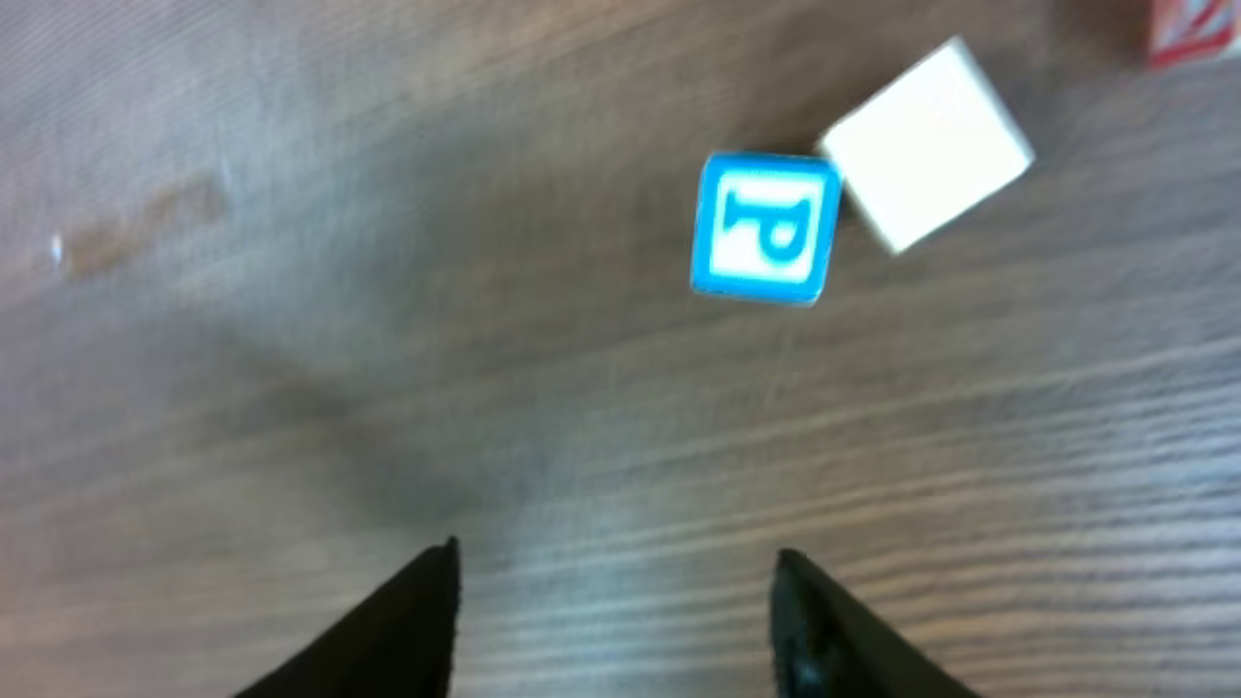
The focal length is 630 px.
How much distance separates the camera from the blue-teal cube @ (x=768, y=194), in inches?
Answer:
Roughly 5.4 inches
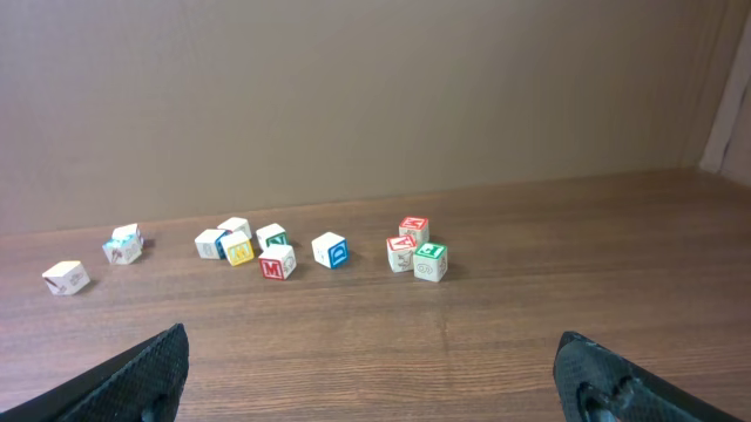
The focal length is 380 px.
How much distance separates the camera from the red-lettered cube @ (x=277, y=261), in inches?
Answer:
Roughly 17.4 inches
